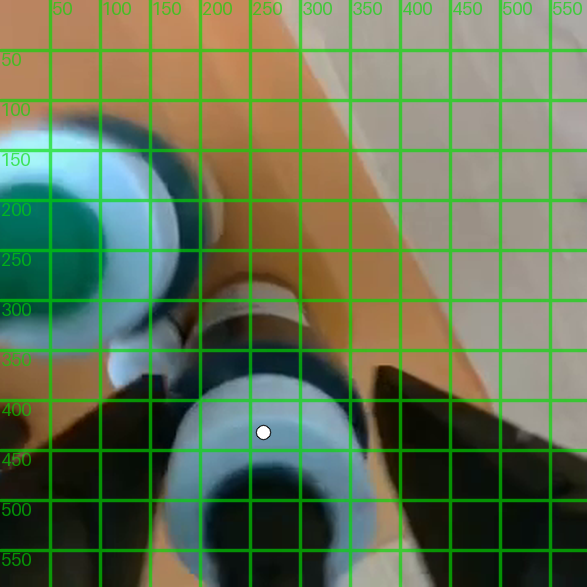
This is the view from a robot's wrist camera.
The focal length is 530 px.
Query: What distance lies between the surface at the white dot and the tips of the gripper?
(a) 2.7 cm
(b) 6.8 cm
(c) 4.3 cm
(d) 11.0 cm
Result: c
